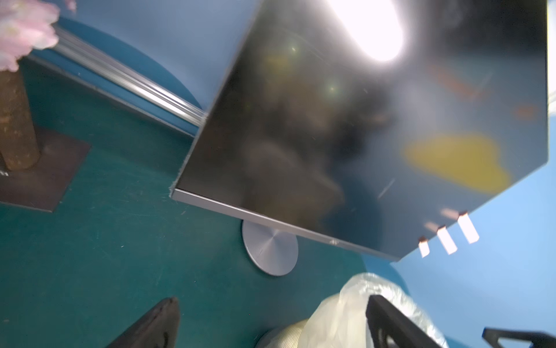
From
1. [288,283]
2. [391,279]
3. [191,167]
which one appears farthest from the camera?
[391,279]

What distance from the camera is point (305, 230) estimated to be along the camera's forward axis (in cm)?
34.0

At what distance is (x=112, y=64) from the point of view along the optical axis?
397 millimetres

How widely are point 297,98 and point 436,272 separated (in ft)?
2.668

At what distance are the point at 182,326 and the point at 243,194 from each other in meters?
0.248

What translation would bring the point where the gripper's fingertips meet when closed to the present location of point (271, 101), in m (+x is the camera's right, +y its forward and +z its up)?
(-0.003, 0.091, 0.129)

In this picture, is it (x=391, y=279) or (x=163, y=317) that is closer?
(x=163, y=317)

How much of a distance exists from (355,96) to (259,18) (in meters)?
0.115

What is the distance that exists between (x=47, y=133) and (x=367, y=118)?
512mm

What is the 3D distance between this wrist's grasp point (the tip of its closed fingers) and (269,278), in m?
0.414

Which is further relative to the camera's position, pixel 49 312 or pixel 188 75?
pixel 188 75

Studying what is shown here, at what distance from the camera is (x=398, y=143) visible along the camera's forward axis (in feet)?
0.854

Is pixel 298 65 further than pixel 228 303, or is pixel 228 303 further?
pixel 228 303

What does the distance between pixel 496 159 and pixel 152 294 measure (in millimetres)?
627

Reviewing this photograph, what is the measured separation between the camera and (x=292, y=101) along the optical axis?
19.1 centimetres

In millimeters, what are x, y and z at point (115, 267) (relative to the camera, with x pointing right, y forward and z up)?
(-253, 309, -116)

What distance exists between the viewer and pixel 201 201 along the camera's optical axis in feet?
0.795

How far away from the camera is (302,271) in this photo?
56.1 centimetres

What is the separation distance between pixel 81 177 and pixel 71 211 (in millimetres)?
61

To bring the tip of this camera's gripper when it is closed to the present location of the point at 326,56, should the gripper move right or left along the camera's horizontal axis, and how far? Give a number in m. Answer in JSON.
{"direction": "right", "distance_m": 0.046}

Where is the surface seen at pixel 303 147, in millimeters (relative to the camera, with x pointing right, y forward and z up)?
(34, 229, 45)

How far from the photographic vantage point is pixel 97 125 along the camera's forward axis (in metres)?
0.396

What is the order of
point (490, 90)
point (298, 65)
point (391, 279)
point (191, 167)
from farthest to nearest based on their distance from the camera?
1. point (391, 279)
2. point (490, 90)
3. point (191, 167)
4. point (298, 65)

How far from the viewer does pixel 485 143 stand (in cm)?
30.4

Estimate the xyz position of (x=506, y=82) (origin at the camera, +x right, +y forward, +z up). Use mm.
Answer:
(278, 234, 121)

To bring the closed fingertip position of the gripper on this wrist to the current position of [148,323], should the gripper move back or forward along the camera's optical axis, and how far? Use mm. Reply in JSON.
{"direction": "back", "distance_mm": 22}

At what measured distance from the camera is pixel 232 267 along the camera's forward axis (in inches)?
17.06
